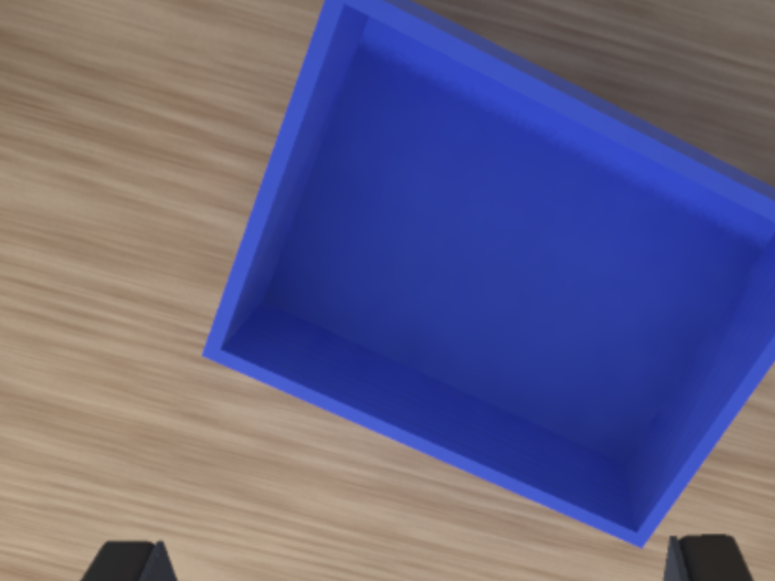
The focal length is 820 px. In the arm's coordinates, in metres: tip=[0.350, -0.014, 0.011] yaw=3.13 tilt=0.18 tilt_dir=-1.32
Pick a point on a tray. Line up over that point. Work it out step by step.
Tray: pixel (510, 268)
Spot straight below the gripper: (471, 302)
Offset right in the picture ≈ 0.009 m
Offset up in the picture ≈ 0.008 m
Picture right, in the arm's axes = (cos(yaw), sin(yaw)) = (cos(3.13), sin(3.13)) = (-1.000, 0.012)
Picture up, in the arm's axes = (-sin(yaw), cos(yaw)) = (-0.012, -1.000)
Move = offset right * picture right + offset up * picture up = 0.009 * (-1.000, 0.012) + 0.008 * (-0.012, -1.000) = (-0.009, -0.008) m
New position = tip + move = (0.350, -0.014) + (-0.009, -0.008) = (0.341, -0.022) m
Distance to move = sqrt((-0.009)^2 + (-0.008)^2) = 0.012 m
Already lined up (within 0.02 m)? 0.012 < 0.02, so yes
